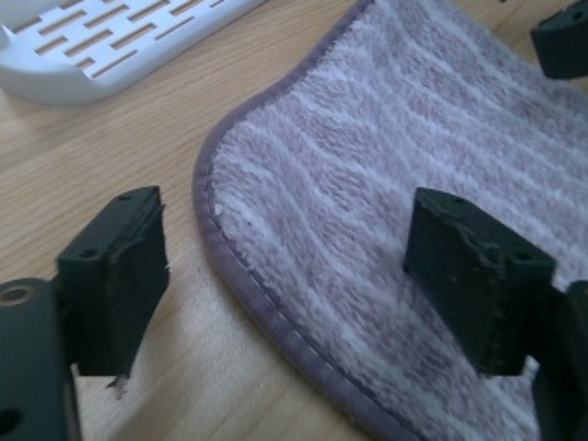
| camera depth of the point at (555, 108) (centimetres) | 16.3 |
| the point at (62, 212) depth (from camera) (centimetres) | 12.5 |
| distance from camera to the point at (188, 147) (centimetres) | 14.3 |
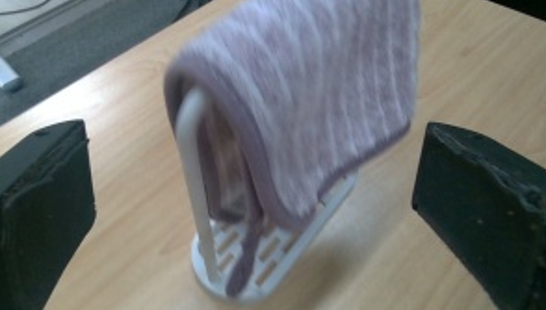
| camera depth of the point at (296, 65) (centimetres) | 17.2 |
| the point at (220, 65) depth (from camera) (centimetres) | 15.2 |
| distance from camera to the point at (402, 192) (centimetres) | 34.0 |
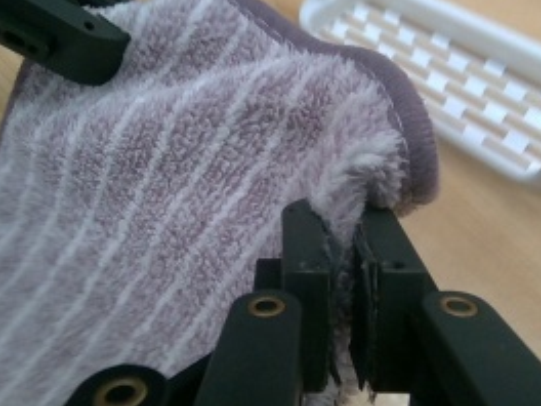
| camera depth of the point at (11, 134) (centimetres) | 18.0 |
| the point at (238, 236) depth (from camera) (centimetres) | 11.5 |
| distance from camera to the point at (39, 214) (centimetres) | 17.4 |
